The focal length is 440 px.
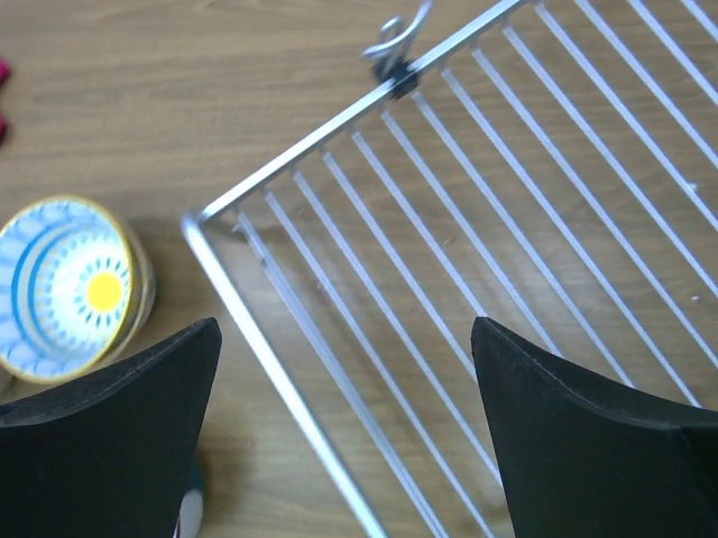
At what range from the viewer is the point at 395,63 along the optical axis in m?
0.25

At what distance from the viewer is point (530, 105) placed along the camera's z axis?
32.0 centimetres

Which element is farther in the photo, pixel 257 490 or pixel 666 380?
pixel 257 490

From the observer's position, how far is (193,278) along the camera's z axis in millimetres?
348

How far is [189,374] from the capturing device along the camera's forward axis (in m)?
0.13

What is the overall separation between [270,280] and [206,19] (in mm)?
228

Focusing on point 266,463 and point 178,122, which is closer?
point 266,463

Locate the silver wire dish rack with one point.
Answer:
[303, 144]

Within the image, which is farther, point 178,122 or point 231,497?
point 178,122

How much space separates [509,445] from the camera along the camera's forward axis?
0.363ft

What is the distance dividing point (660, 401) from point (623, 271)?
260mm

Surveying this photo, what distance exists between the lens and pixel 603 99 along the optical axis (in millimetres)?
313

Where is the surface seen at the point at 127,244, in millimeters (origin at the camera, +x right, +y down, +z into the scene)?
(-153, -17, 284)

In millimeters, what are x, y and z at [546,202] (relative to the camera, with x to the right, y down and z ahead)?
(132, -49, 312)

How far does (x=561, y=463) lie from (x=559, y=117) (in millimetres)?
298

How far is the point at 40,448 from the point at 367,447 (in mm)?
273

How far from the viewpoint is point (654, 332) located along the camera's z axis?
0.29m

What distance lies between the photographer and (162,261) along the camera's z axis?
0.35 metres
